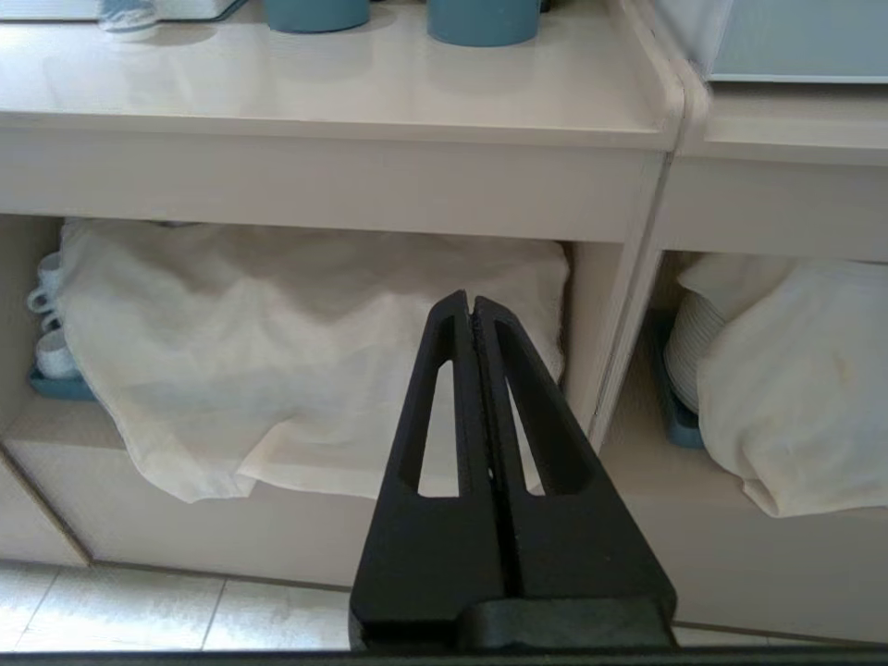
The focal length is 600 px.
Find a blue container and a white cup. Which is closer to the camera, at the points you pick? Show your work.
Blue container: at (486, 29), depth ≈ 60.0 cm
White cup: at (54, 357), depth ≈ 88.9 cm
Comparison: 60.0 < 88.9
Answer: blue container
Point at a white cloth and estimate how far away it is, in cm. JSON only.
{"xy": [243, 326], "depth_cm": 79.6}
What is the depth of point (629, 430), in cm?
87.0
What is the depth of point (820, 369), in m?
0.717
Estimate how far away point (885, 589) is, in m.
0.874
